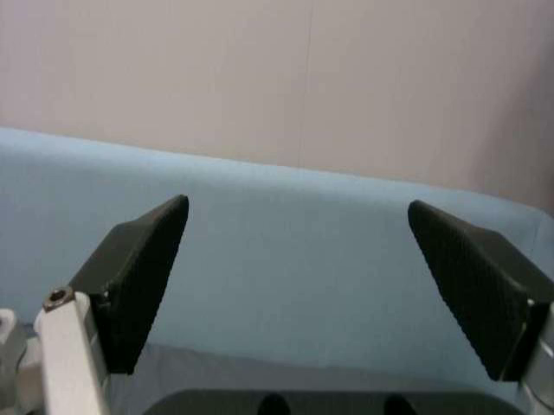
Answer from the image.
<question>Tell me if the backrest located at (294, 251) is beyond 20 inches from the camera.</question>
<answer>Yep</answer>
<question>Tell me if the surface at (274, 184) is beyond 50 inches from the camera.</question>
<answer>Nope</answer>
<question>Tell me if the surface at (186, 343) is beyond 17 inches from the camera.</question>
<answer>Yep</answer>
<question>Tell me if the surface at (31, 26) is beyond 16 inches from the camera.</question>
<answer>Yep</answer>
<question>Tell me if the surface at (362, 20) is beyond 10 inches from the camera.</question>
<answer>Yep</answer>
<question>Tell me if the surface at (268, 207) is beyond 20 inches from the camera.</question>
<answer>Yep</answer>
